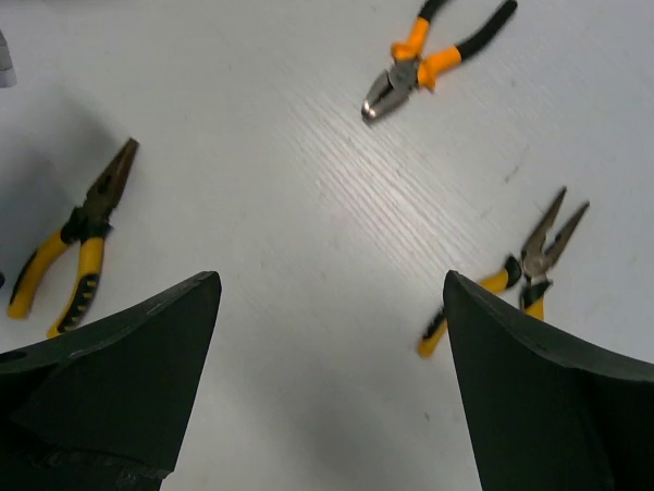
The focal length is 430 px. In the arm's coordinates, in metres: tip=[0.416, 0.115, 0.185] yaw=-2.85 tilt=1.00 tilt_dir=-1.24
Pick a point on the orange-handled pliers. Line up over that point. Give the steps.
Orange-handled pliers: at (430, 54)
Spot straight below the gripper: (353, 282)
Error right in the picture ≈ 0.056 m
Error up in the picture ≈ 0.174 m
Picture right, in the arm's axes = (cos(yaw), sin(yaw)) = (cos(-2.85), sin(-2.85)) = (-0.958, -0.287)
Picture up, in the arm's axes = (-sin(yaw), cos(yaw)) = (0.287, -0.958)
Move = error right × picture right + error up × picture up = 0.056 × (-0.958, -0.287) + 0.174 × (0.287, -0.958) = (-0.004, -0.183) m
New position = tip + move = (0.416, 0.115) + (-0.004, -0.183) = (0.412, -0.068) m
Distance to move = √((-0.004)² + (-0.183)²) = 0.183 m
Lined up already (within 0.02 m)? 0.183 ≥ 0.02, so no
